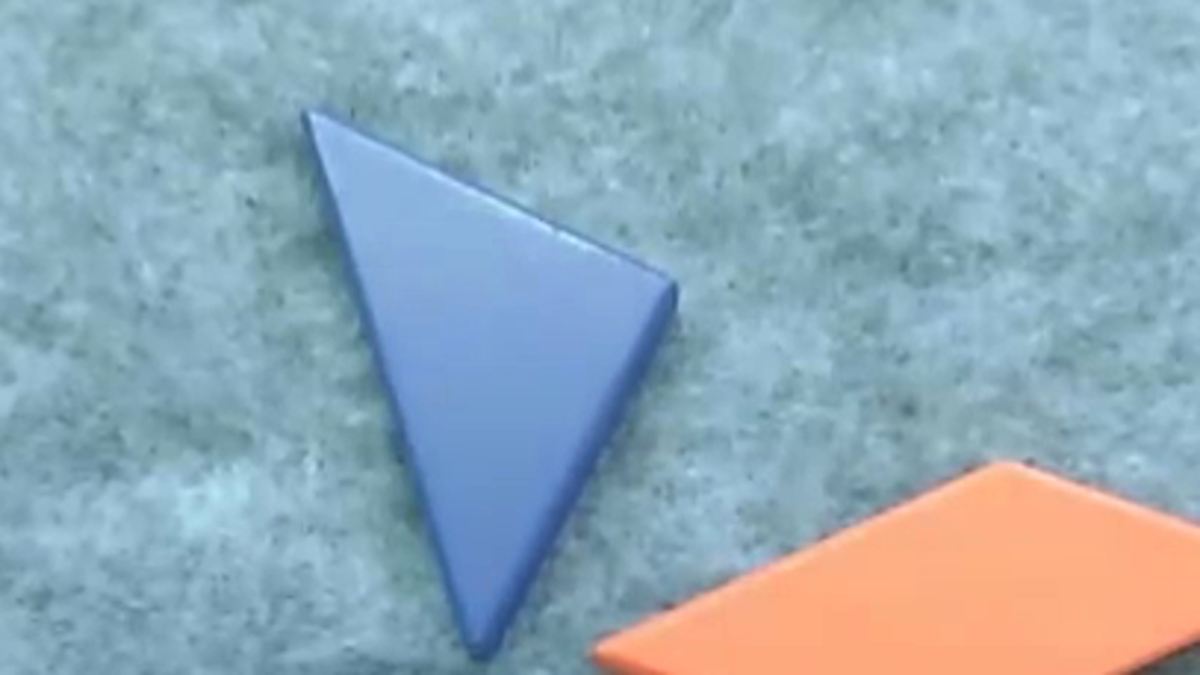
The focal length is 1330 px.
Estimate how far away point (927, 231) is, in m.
0.153
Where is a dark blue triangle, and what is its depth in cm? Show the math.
Position in the image: (493, 361)
Endpoints: (384, 388), (676, 296)
Size in pixels = √((676 − 384)² + (388 − 296)²) = 306 px
Real size ≈ 3.3 cm
Depth = focal length × real size / size in pixels = 1330 × 3.3 / 306 = 14.3 cm
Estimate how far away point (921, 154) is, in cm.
15.5
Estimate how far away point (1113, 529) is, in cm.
13.7
